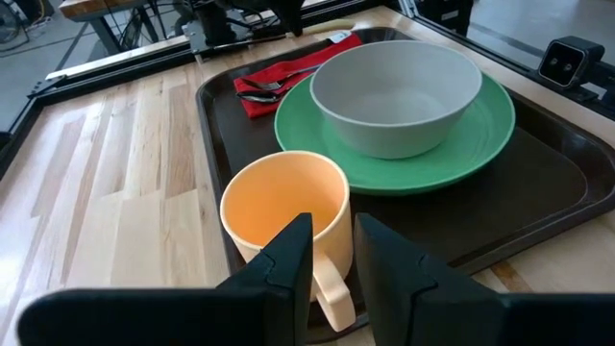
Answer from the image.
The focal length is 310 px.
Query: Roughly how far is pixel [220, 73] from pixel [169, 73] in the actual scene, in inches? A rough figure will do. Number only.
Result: 6
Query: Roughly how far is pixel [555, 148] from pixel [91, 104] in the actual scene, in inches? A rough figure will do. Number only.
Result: 28
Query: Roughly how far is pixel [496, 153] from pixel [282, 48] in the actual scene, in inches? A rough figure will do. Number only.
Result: 18
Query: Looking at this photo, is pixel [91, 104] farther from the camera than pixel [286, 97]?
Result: yep
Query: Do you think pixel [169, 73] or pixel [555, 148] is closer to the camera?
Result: pixel [555, 148]
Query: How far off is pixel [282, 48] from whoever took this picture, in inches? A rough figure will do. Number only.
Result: 24
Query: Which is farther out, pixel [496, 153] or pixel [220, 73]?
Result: pixel [220, 73]
